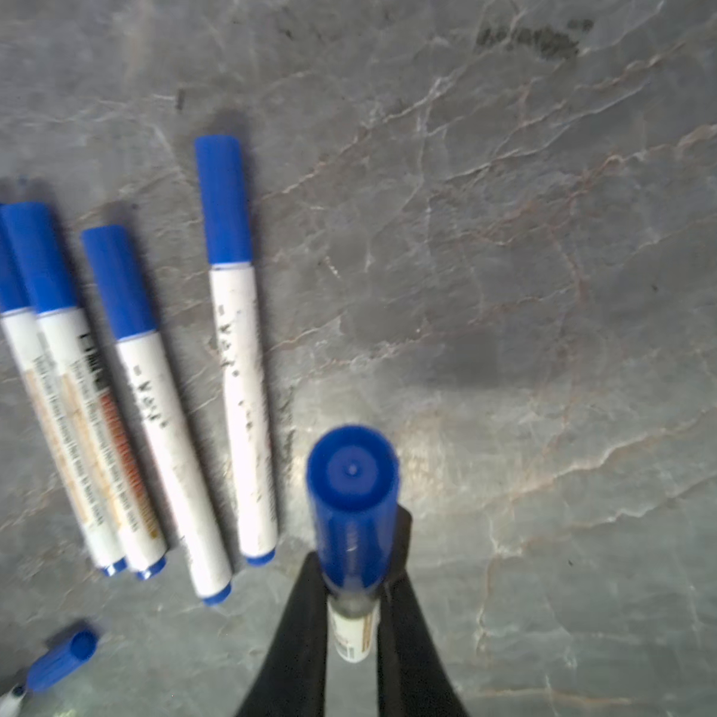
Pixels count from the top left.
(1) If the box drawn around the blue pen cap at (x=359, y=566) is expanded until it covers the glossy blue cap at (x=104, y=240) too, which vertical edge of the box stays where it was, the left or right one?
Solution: right
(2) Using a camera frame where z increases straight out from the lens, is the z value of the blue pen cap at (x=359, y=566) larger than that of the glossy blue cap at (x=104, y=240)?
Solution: no
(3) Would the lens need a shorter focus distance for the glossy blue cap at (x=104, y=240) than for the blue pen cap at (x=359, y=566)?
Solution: no
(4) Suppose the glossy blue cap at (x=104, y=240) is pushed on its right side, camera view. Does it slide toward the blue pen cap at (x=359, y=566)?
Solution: no
